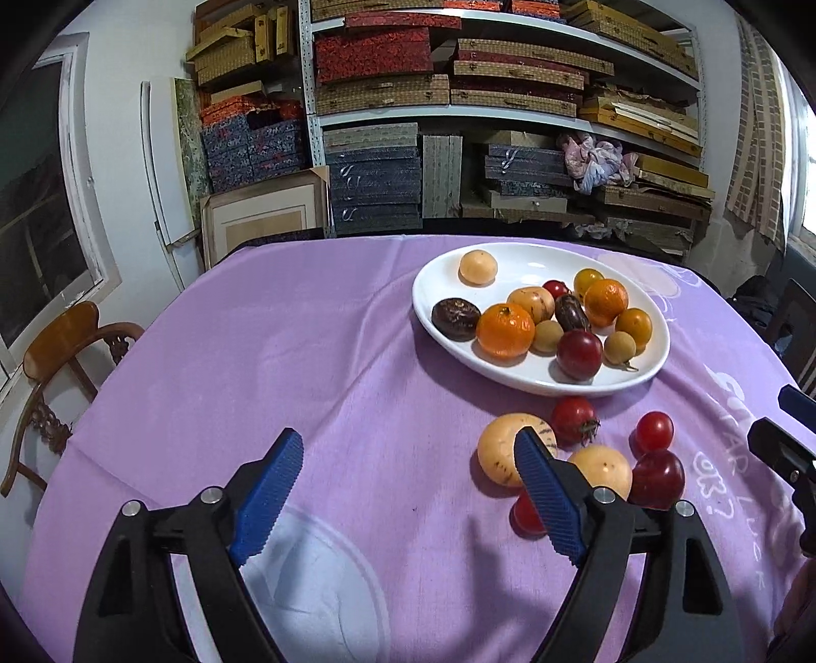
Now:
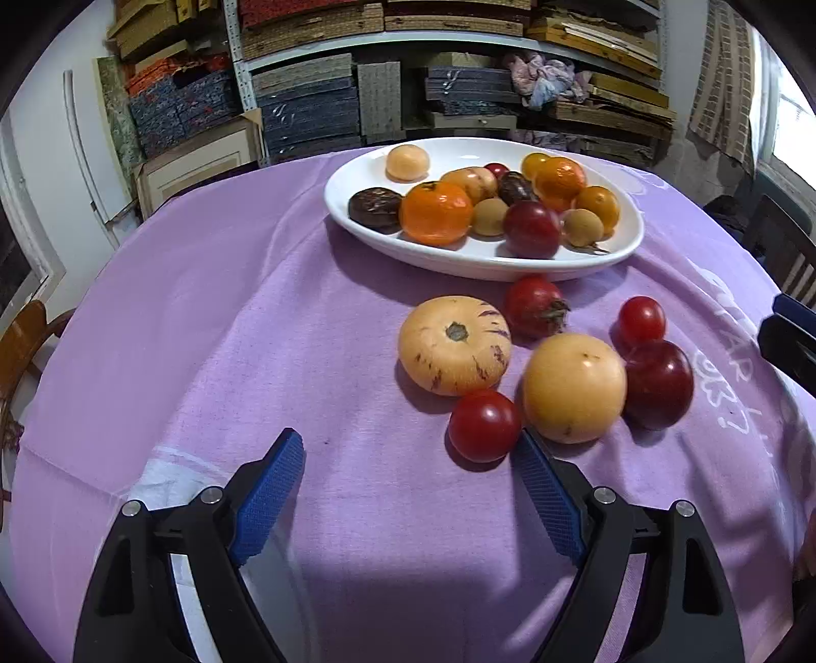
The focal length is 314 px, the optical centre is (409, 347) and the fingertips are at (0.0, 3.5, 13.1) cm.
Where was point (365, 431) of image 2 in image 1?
[444, 503]
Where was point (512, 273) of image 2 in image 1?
[562, 393]
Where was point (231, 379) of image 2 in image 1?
[338, 453]
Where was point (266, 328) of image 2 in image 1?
[366, 414]
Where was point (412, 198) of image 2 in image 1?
[489, 320]
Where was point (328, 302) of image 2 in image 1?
[413, 396]
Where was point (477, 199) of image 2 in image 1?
[539, 319]
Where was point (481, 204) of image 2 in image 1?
[541, 324]
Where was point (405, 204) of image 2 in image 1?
[482, 322]
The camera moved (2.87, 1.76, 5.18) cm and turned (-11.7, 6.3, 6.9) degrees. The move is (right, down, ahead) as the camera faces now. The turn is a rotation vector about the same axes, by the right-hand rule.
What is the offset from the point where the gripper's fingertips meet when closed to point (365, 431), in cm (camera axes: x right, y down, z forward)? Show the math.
Match in image 1: (444, 503)
Lens distortion: too large to triangulate
Estimated depth ≈ 13.2 cm
Right of the camera = (x - centre x) × depth / focal length = (365 - 409) × 13.2 / 314 = -1.8 cm
Down from the camera = (y - centre y) × depth / focal length = (431 - 347) × 13.2 / 314 = 3.5 cm
From the fingertips = (right, down, depth) - fingertips = (-1.8, 3.5, 13.2) - (0.0, 3.5, 13.1) = (-1.8, 0.0, 0.1) cm
Between the fingers? yes
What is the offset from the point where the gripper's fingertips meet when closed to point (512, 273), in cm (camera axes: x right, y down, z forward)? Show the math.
Match in image 1: (562, 393)
Lens distortion: too large to triangulate
Estimated depth ≈ 14.8 cm
Right of the camera ≈ 5.2 cm
Down from the camera ≈ -3.7 cm
From the fingertips = (right, down, depth) - fingertips = (5.2, -3.7, 14.8) - (0.0, 3.5, 13.1) = (5.2, -7.2, 1.7) cm
Between the fingers? no
